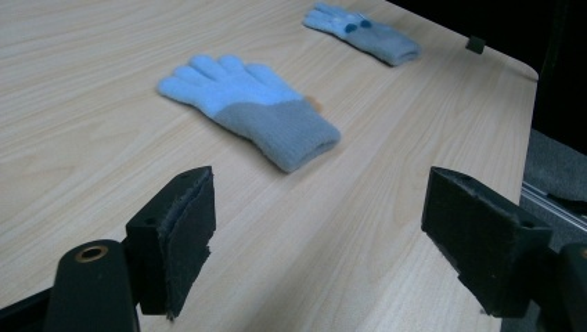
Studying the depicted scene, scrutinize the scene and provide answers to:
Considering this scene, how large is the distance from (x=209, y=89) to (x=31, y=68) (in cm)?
12.6

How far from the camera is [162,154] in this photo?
0.19 metres

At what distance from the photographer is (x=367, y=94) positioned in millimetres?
272

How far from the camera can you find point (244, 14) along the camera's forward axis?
324mm

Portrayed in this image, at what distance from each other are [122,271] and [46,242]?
0.392ft

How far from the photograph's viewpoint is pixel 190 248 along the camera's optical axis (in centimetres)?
7.8

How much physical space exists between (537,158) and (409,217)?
4.873 ft

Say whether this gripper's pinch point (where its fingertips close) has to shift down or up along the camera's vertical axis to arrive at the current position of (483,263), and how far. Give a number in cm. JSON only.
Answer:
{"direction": "down", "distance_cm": 1.7}

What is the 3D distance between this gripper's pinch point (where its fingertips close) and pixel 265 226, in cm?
6.6

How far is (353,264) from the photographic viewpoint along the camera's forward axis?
0.535 feet

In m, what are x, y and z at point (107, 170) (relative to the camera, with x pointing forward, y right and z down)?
(0.171, -0.107, 0.003)

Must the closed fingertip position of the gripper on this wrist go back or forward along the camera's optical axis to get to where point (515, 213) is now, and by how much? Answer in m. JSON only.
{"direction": "back", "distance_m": 0.045}

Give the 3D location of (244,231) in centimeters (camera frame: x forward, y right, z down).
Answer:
(16.3, -2.7, 3.6)

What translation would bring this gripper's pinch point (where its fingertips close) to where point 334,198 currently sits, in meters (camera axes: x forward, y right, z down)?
(0.076, 0.016, 0.013)

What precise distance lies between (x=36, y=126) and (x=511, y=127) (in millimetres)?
375

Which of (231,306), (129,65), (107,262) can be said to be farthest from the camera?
(129,65)

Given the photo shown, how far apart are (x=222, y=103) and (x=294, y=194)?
0.271ft

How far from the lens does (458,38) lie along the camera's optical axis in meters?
0.40

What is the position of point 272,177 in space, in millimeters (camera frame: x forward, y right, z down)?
(191, -14, 7)

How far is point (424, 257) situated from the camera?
173mm

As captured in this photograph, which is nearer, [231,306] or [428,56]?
[231,306]

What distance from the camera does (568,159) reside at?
1.33m

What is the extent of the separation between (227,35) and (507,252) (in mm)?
290

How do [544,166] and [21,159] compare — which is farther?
[544,166]

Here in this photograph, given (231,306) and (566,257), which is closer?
(566,257)

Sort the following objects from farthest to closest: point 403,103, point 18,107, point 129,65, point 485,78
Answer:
point 485,78 > point 403,103 > point 129,65 > point 18,107

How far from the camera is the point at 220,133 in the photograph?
0.678 feet
